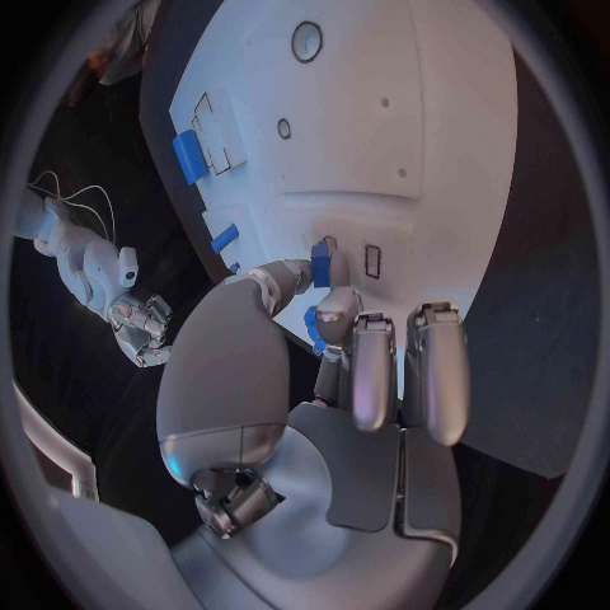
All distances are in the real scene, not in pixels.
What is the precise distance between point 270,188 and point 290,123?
0.06 metres

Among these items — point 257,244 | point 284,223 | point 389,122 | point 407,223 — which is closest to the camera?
point 389,122

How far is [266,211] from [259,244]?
4.6 centimetres

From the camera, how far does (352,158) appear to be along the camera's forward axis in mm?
87

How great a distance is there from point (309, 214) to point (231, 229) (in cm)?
11.7

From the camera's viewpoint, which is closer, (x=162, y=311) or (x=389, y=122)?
(x=389, y=122)

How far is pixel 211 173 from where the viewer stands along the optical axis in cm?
18.6

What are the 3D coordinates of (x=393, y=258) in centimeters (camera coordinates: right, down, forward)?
(5.9, -2.6, 10.9)

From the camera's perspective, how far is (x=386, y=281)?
0.405 ft

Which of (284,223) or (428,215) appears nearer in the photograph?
(428,215)

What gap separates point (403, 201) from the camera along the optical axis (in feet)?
0.29

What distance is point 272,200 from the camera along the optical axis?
155mm

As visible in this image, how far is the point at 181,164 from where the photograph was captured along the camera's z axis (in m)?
0.16

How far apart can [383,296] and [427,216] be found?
6.7 cm

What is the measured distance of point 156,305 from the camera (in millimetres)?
241

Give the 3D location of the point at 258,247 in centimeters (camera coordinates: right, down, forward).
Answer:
(-6.2, -5.9, 20.8)

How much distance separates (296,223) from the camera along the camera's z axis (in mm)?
149

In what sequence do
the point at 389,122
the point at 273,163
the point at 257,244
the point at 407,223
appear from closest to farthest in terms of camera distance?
the point at 389,122, the point at 407,223, the point at 273,163, the point at 257,244

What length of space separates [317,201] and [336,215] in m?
0.02

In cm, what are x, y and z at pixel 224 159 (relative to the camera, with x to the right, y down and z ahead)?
(-7.9, -11.1, 13.1)

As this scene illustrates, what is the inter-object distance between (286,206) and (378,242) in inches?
3.39

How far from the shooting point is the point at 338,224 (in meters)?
0.12

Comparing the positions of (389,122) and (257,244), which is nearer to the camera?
(389,122)
